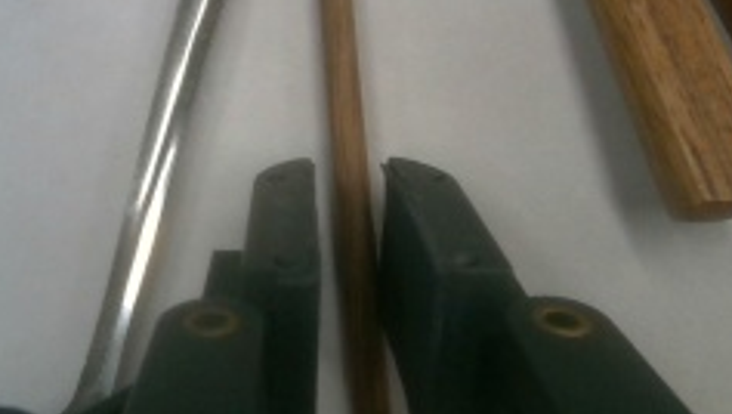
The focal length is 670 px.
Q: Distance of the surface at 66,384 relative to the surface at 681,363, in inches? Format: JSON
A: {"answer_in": 3.9}
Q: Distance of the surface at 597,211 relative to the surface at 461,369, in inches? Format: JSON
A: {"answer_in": 2.2}
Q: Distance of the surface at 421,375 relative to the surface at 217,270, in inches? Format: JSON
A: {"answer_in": 1.1}
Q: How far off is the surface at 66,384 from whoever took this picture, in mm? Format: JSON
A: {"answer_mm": 105}
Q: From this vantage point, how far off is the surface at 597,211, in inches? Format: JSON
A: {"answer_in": 4.7}
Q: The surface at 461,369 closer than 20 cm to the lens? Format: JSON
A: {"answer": true}
